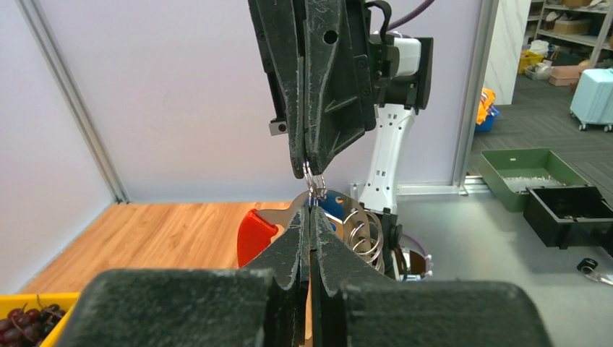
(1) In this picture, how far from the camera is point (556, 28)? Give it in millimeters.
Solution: 4350 mm
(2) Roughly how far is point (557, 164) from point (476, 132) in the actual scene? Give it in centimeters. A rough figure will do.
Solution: 245 cm
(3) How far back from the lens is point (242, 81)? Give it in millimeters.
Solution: 779 mm
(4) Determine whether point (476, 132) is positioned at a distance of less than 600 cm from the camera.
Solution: yes
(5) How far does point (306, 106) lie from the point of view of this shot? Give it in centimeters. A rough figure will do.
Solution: 16 cm
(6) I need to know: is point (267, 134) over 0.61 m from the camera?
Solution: yes
